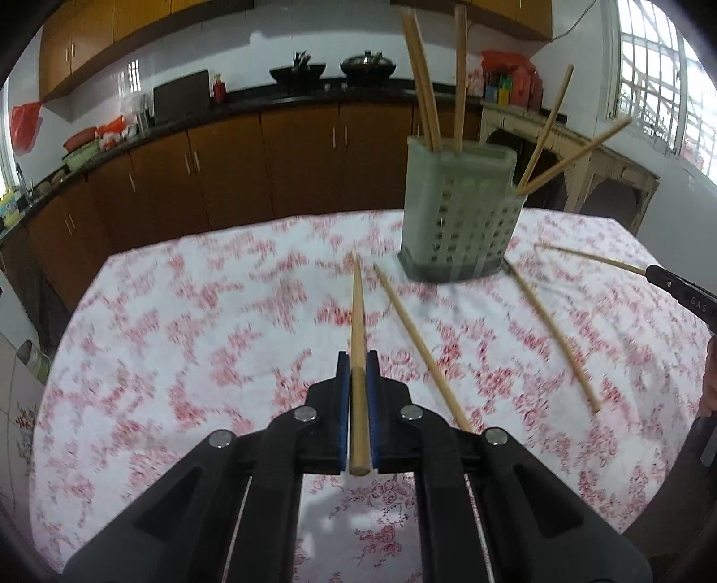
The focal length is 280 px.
How far from the camera would you say the point at (467, 171) is?
[A] 21 centimeters
[B] 10 centimeters
-> [A] 21 centimeters
How far from the camera would you say the point at (299, 169) is?
[A] 130 centimeters
[B] 54 centimeters
[C] 34 centimeters
[D] 83 centimeters
-> [A] 130 centimeters
How far from the camera would you say the point at (400, 496) is?
[A] 15 centimeters
[B] 22 centimeters
[C] 10 centimeters
-> [A] 15 centimeters
How far from the camera would you say the point at (575, 249) is?
[A] 8 centimeters
[B] 18 centimeters
[C] 38 centimeters
-> [C] 38 centimeters
How far from the camera would you say the point at (231, 268) is?
[A] 23 centimeters
[B] 32 centimeters
-> [B] 32 centimeters
How far from the camera would you say the point at (395, 503) is?
[A] 14 centimeters
[B] 45 centimeters
[C] 25 centimeters
-> [A] 14 centimeters
Tell me how far into the scene the point at (260, 78) sits, measured from the camera.
[A] 129 centimeters
[B] 478 centimeters
[C] 249 centimeters
-> [A] 129 centimeters
The point at (400, 496) is how far from the point at (575, 249)?
[A] 48 centimeters
[B] 68 centimeters
[C] 34 centimeters
-> [A] 48 centimeters
